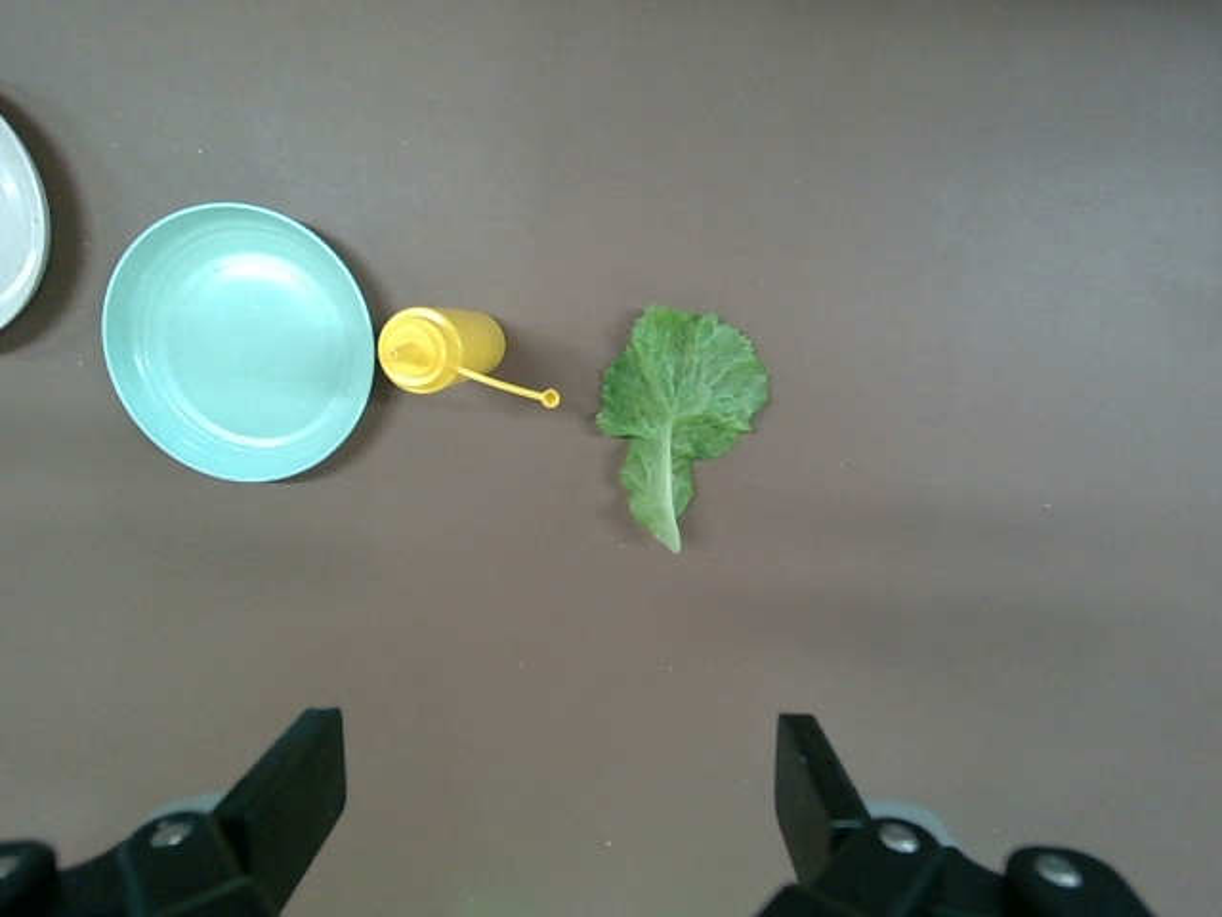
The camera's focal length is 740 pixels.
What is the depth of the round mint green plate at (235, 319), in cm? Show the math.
Physical size ≈ 19.7 cm
Edge pixels: (237, 205), (237, 480)
Size in the image = 480 − 205 = 275 px
Distance = focal length × physical size ÷ size in the image = 740 × 19.7 ÷ 275 = 53.0 cm
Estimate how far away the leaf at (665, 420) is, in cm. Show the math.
Physical size ≈ 13.8 cm
Edge pixels: (626, 487), (723, 323)
Size in the image = √((723 − 626)² + (487 − 323)²) = 191 px
Distance = focal length × physical size ÷ size in the image = 740 × 13.8 ÷ 191 = 53.5 cm
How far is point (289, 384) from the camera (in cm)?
55.0
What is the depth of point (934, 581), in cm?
57.0
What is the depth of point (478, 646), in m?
0.593
